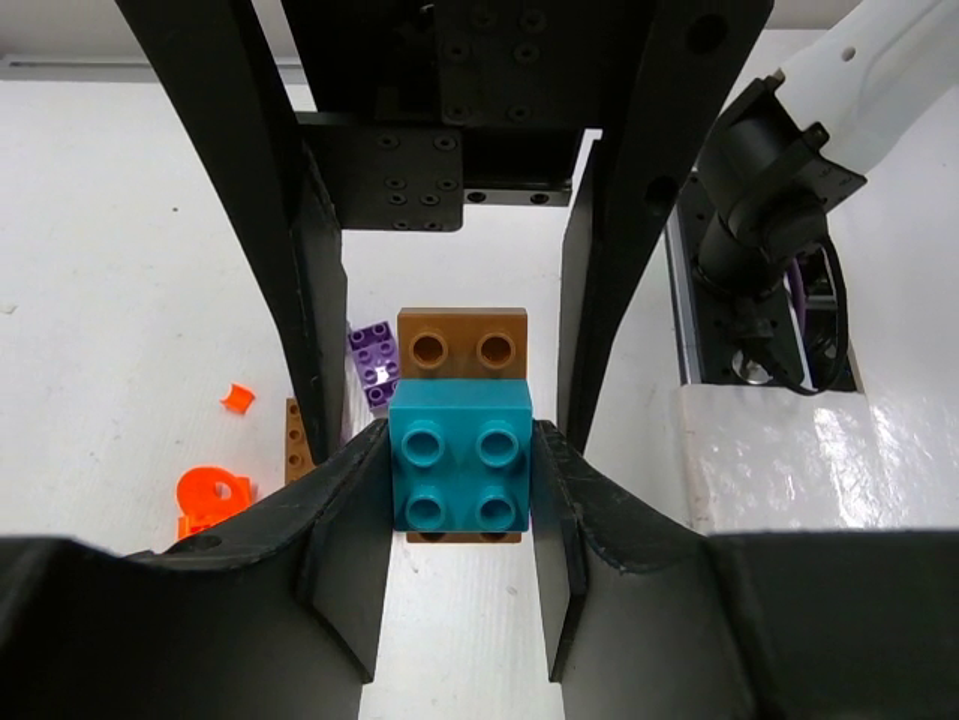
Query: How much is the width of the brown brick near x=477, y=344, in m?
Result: I'd say 0.017m.
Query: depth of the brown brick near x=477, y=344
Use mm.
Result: The brown brick near x=477, y=344 sits about 144mm away.
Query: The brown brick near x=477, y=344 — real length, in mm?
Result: Looks like 31mm.
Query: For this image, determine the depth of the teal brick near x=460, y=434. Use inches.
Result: Somewhere near 5.1in.
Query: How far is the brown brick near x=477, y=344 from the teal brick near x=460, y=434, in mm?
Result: Around 25mm, point to point.
